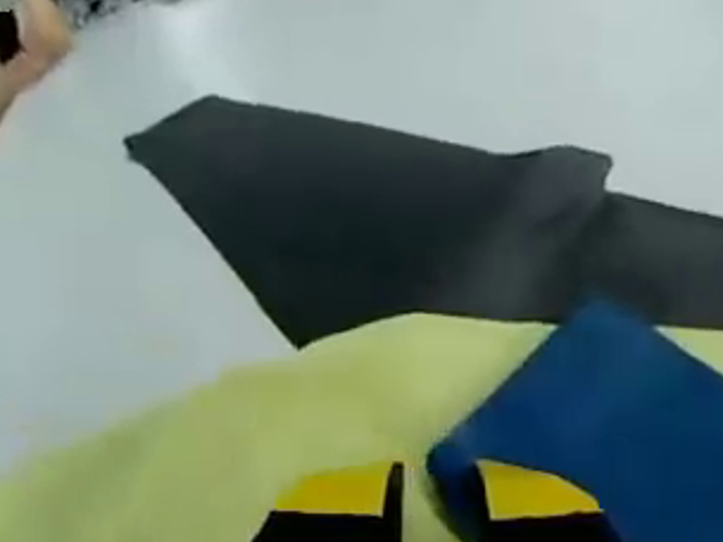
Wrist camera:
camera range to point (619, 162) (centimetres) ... 22
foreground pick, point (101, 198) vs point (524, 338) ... point (524, 338)
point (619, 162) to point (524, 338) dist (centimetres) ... 12
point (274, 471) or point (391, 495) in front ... point (391, 495)
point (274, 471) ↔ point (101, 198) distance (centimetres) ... 25
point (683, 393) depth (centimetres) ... 13
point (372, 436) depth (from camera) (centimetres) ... 14
